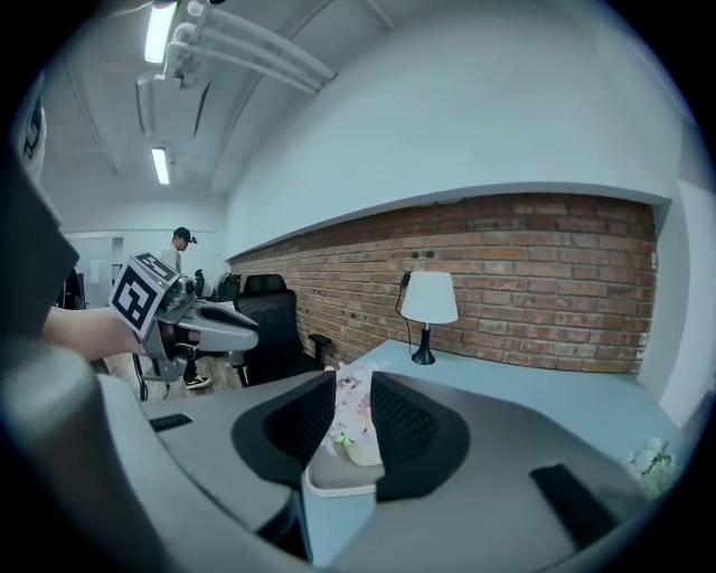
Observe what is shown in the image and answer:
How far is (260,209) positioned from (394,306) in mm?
1773

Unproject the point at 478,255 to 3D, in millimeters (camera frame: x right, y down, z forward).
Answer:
(475, -115, 568)

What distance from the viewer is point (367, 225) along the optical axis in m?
0.89

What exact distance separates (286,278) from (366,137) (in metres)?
1.28

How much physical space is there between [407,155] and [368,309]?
77.0 cm

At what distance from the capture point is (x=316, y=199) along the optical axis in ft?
3.19

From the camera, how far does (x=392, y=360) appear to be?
0.64 metres

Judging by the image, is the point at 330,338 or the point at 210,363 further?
the point at 210,363

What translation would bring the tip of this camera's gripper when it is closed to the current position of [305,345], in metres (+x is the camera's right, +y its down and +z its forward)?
(-0.418, 0.454, 1.234)

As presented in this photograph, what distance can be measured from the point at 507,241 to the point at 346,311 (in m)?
0.89

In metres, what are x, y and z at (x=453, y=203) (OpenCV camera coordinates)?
(0.405, -0.342, 0.604)

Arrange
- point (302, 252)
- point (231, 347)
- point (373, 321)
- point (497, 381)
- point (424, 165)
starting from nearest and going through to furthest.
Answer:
point (231, 347) → point (497, 381) → point (424, 165) → point (373, 321) → point (302, 252)

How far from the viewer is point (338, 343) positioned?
1.09 meters

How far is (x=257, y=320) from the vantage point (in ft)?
3.77

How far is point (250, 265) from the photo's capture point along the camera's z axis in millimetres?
2316

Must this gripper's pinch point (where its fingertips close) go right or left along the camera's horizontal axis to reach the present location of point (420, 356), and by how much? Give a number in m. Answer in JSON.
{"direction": "right", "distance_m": 0.259}

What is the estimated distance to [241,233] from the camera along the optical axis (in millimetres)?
2186

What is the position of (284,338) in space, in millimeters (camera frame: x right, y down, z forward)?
(-563, 420, 1230)

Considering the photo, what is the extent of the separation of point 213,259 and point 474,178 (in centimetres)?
448.3

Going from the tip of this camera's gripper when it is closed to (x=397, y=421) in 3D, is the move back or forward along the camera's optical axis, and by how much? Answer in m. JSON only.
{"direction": "back", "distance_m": 0.028}

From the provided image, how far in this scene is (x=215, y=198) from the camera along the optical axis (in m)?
3.02

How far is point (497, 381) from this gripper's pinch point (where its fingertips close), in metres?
0.64

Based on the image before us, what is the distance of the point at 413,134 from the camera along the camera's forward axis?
1.788 feet

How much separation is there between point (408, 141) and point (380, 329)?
905 mm

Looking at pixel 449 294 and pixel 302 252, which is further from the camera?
pixel 302 252

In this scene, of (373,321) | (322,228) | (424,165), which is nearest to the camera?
(424,165)

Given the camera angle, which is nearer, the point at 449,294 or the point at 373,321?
the point at 449,294
